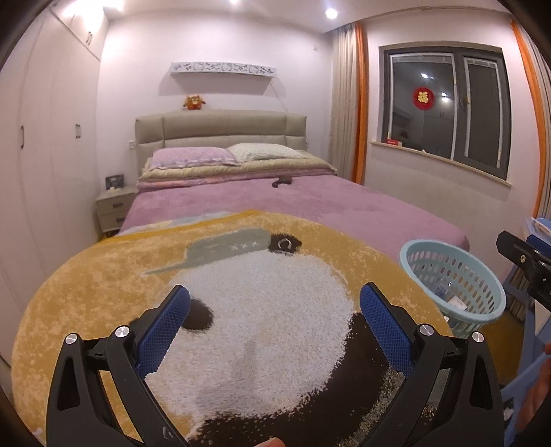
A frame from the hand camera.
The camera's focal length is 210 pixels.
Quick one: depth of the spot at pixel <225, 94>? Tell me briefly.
1.93 m from the camera.
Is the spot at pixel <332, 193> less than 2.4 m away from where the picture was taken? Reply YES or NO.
YES
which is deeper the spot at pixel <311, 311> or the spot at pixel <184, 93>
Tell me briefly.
Looks like the spot at pixel <184, 93>.
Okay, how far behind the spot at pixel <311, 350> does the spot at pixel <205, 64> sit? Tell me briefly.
1.44 m.
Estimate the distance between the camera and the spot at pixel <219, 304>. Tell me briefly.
Close to 0.22 m.
